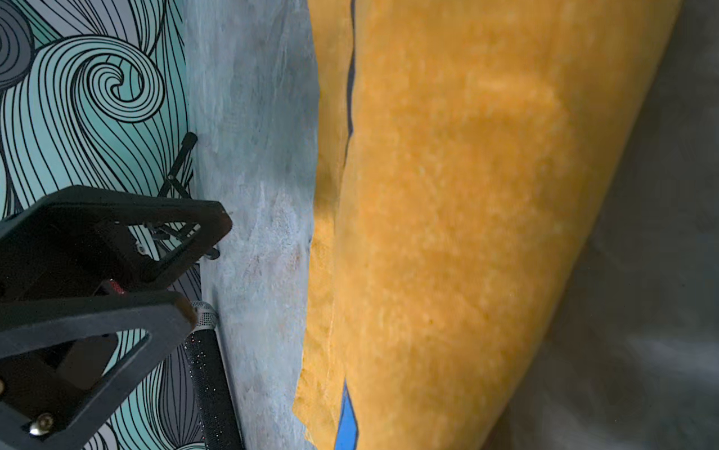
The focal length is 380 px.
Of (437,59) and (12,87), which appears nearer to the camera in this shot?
(437,59)

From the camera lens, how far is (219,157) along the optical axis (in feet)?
1.52

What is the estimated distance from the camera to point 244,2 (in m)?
0.34

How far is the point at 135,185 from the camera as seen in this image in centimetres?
66.6

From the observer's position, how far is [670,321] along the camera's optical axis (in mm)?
73

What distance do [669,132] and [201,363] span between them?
0.53 m

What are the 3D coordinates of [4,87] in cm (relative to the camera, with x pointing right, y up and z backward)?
(-48.5, 17.2, -58.9)

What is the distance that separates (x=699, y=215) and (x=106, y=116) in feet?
2.45

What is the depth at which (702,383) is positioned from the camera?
0.223 feet

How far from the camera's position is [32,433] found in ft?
0.49

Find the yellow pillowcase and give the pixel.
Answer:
(462, 220)

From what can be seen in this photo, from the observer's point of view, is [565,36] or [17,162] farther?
[17,162]

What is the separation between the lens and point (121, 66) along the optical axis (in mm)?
647

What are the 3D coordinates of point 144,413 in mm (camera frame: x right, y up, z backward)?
(-370, -308, -667)

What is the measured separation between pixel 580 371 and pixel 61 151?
73.9 centimetres

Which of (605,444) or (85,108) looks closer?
(605,444)

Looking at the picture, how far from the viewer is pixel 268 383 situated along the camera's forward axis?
35.0cm

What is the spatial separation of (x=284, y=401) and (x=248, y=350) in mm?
106
